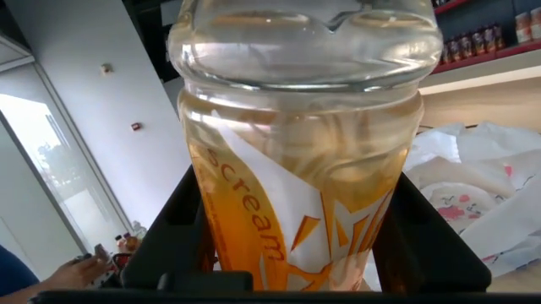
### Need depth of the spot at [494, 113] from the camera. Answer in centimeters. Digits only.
61.9

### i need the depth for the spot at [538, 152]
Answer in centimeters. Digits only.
34.7

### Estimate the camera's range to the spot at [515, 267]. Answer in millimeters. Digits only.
306

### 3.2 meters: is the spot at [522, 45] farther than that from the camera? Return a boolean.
False

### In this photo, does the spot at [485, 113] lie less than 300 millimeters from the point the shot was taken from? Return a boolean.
False

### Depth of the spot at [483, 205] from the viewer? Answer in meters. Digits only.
0.411

